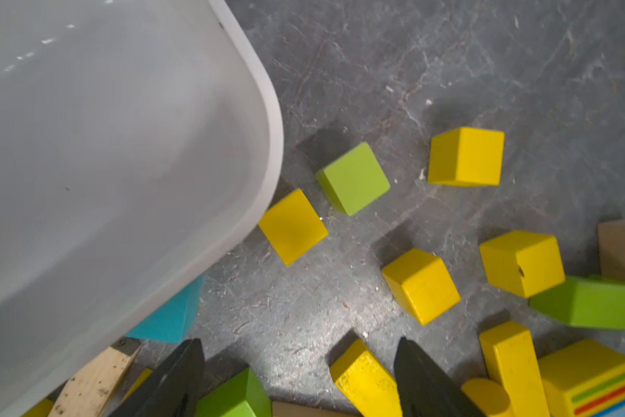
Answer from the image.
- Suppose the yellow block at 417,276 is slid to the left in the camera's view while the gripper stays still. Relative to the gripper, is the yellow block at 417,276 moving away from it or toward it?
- Toward it
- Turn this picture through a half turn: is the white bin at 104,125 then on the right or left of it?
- Right
